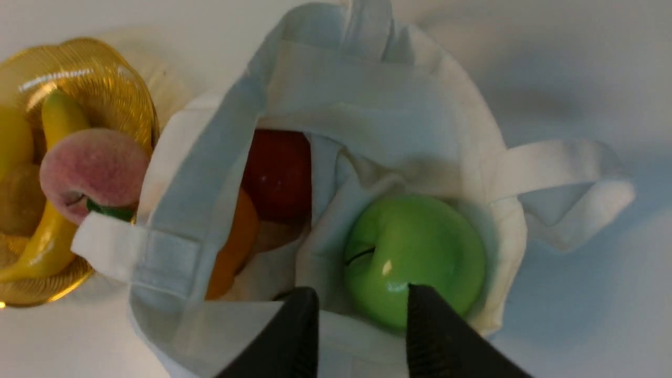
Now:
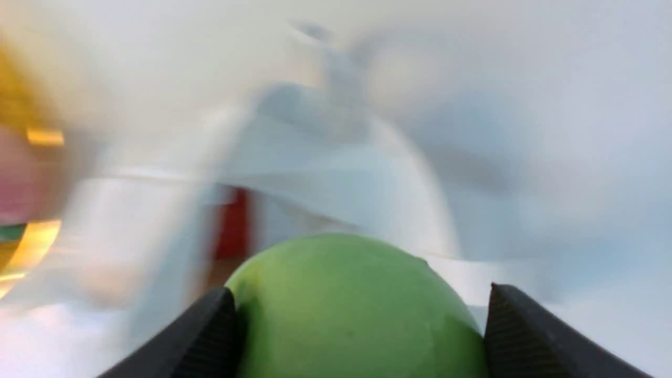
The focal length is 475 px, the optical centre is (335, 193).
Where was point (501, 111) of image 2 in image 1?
[554, 66]
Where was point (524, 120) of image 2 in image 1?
[581, 70]
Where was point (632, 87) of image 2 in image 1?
out of view
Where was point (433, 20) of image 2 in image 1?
out of view
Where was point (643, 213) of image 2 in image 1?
out of view
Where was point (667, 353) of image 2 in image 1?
out of view
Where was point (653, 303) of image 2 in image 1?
out of view
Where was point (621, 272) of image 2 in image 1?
out of view
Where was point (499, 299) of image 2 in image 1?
on the gripper
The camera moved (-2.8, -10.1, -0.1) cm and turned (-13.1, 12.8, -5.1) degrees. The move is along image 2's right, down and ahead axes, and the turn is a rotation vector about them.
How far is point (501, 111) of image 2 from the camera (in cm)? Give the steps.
In image 1: (554, 66)
Lens distortion: small
With the camera's turn undone = (554, 66) rotated by (13.1, -12.8, 5.1) degrees = (463, -28)
Parallax in y = -28 - 111 = -139 px
Pixels from centre = -28 - 193 = -221 px
Depth = (focal length * move down - pixels from centre * move ahead) / parallax = (475 * (-10.1) - (-221) * (-0.1)) / (-139) = (-4797.5 - 22.1) / (-139) = -4819.6 / (-139) = 34.7 cm
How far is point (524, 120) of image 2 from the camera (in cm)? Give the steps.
In image 1: (581, 70)
Lens distortion: small
With the camera's turn undone = (581, 70) rotated by (13.1, -12.8, 5.1) degrees = (487, -20)
Parallax in y = -20 - 120 = -140 px
Pixels from centre = -20 - 193 = -213 px
Depth = (focal length * move down - pixels from centre * move ahead) / parallax = (475 * (-10.1) - (-213) * (-0.1)) / (-140) = (-4797.5 - 21.3) / (-140) = -4818.8 / (-140) = 34.4 cm
